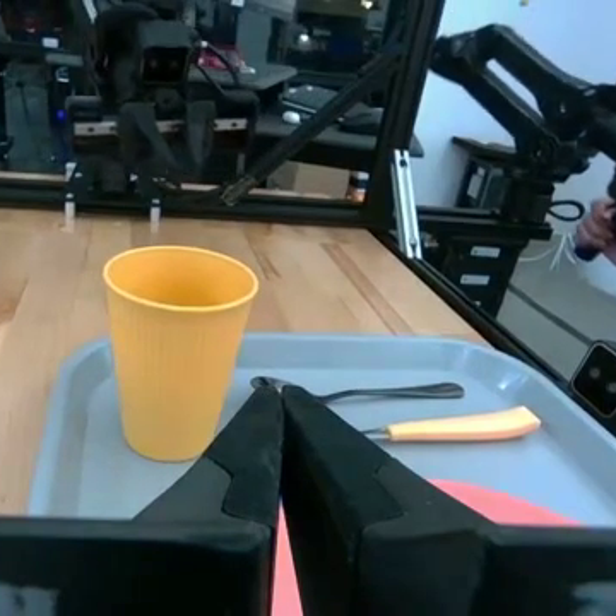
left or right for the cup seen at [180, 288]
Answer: My answer: left.
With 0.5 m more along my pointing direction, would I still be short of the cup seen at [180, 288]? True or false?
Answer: false
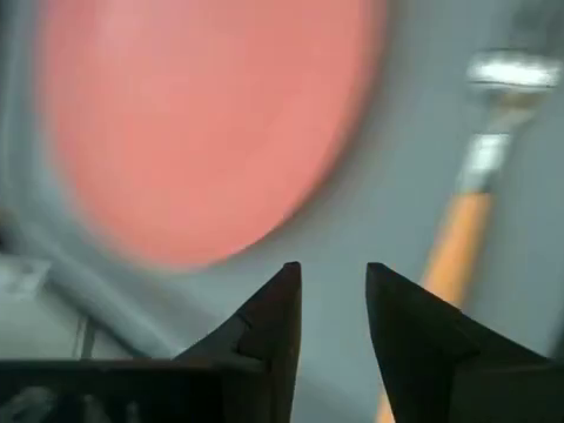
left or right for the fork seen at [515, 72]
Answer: My answer: right.
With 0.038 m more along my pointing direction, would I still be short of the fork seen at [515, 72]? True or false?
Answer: true
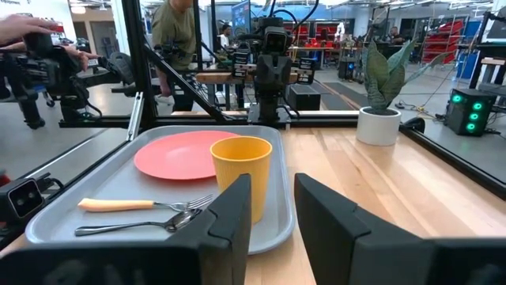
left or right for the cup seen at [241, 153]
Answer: My answer: left.
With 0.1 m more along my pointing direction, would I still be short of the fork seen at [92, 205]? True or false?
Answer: true
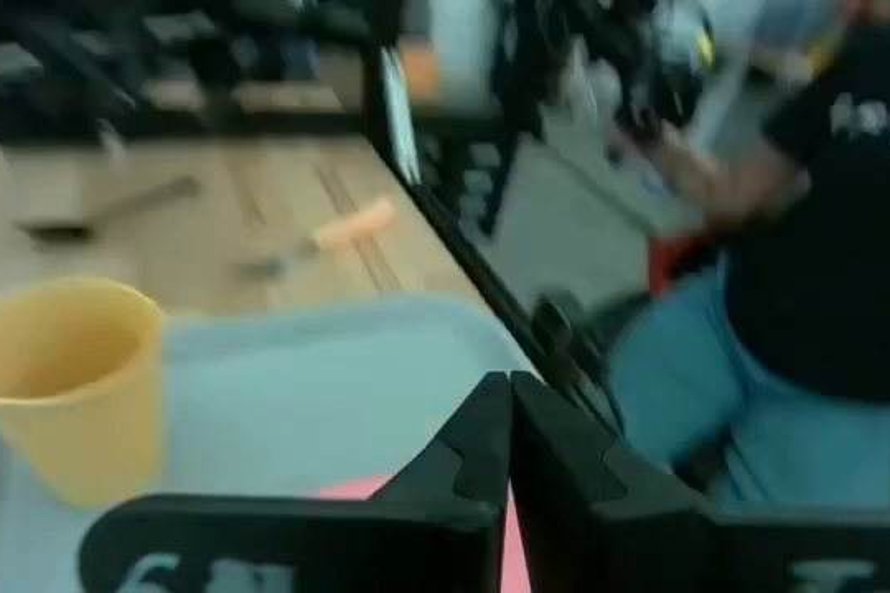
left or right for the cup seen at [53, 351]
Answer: My answer: left.
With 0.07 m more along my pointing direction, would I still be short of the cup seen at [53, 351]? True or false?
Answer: true
